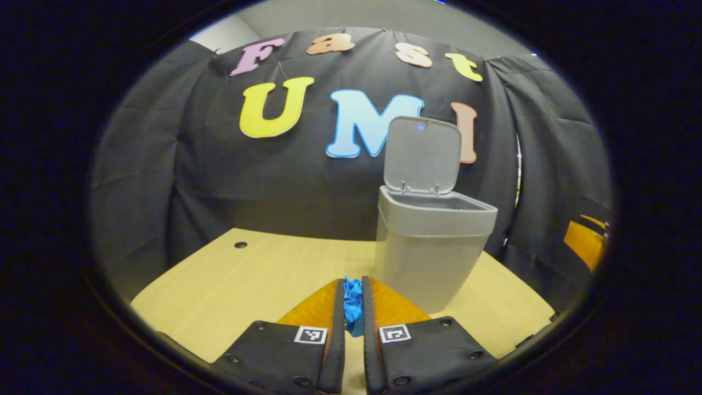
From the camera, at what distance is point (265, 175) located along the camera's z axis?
0.724m

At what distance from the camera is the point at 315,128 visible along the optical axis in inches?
26.76

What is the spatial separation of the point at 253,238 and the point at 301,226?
0.250 meters

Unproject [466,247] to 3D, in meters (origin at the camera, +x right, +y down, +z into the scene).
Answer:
(0.218, 0.095, 0.262)

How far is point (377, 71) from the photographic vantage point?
62.2cm

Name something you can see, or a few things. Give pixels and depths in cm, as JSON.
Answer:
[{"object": "garbage bin", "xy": [433, 249], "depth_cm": 26.5}, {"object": "desk", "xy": [230, 280], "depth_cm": 41.9}]

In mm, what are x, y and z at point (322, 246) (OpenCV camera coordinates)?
(-116, 212, 730)

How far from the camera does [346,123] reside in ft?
2.172

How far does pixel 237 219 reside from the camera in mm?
784

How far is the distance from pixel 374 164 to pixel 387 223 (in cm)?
46.2

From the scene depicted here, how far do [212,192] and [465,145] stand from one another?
4.383ft

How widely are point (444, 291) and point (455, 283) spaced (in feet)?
0.100

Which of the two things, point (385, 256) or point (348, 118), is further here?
point (348, 118)

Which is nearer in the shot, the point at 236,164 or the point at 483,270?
the point at 483,270

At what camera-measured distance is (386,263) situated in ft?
1.025

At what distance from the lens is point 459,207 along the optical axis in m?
0.411

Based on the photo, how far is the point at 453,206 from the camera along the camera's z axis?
0.438m

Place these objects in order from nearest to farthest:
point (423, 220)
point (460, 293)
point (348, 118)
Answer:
point (423, 220)
point (460, 293)
point (348, 118)
